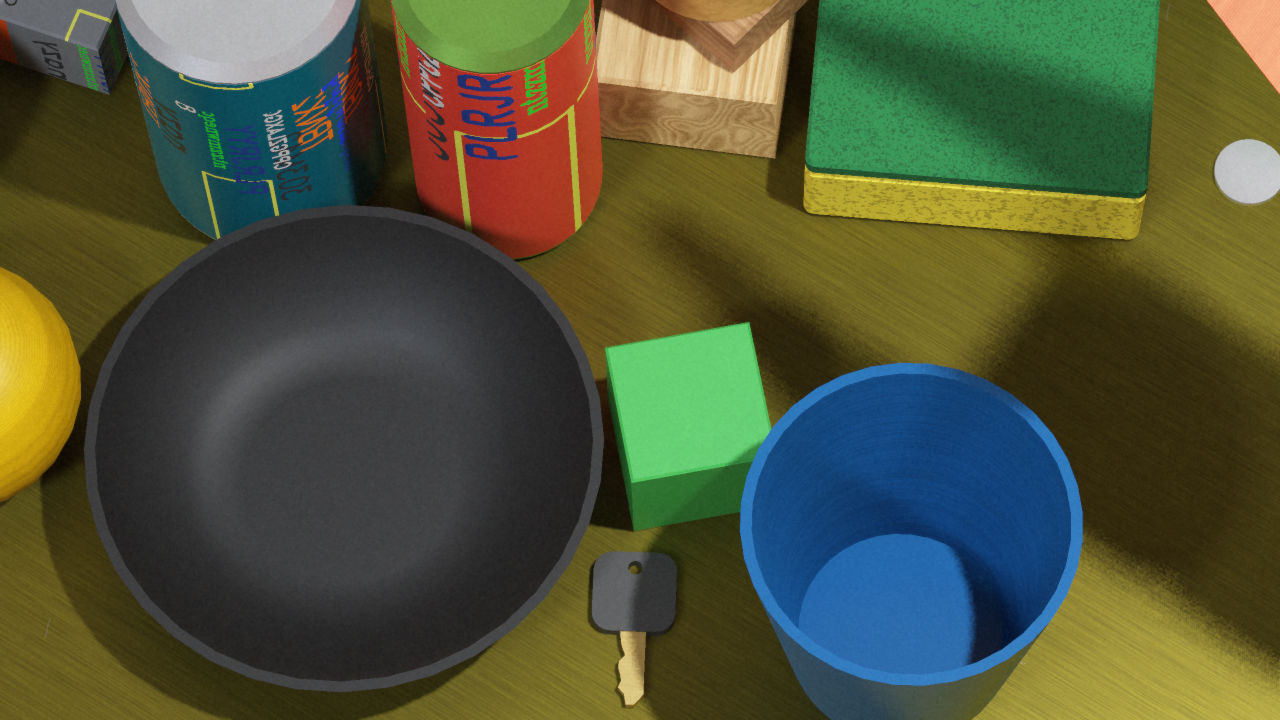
**Question:** The point at (853, 392) is how far from the camera, in feet? Roughly is fine.
**Answer:** ~4 ft

**Question:** Depth estimate for the cup at (909, 540), please. Give it in feet. Roughly is fine.
**Answer:** ~5 ft

**Question:** camera to the cube at (686, 422) distance pls
Give it in feet. Roughly is fine.
**Answer:** ~5 ft

**Question:** From the camera, how far is the key at (634, 609), in feet? Roughly is fine.
**Answer:** ~5 ft

**Question:** Need depth of the can at (503, 116) from the camera. Give it in feet. Roughly is fine.
**Answer:** ~5 ft

**Question:** Work out how far the point at (14, 444) is from the camera's viewpoint. Give it in feet. Roughly is fine.
**Answer:** ~5 ft

